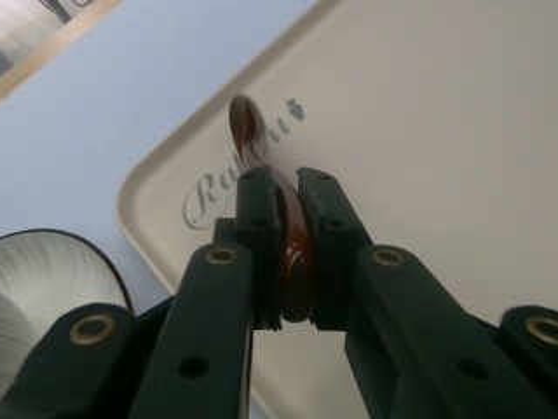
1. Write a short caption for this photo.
Gripper holding a brown spoon above a tray
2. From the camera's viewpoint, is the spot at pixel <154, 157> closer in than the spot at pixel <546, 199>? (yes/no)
no
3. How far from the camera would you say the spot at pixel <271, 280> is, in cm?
The estimated depth of the spot at pixel <271, 280> from the camera is 8.7 cm.
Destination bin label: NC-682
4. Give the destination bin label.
NC-682
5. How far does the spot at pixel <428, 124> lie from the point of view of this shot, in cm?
In this image, the depth of the spot at pixel <428, 124> is roughly 20.4 cm.
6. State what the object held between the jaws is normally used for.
It is normally used for scooping, stirring or eating food.
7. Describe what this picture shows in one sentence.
A dark robotic gripper holds a glossy brown spoon over a beige tray with grey lettering, with part of a white bowl with a dark rim at the left on a pale blue surface.
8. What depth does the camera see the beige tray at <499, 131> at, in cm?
The range from the camera to the beige tray at <499, 131> is 19.1 cm.
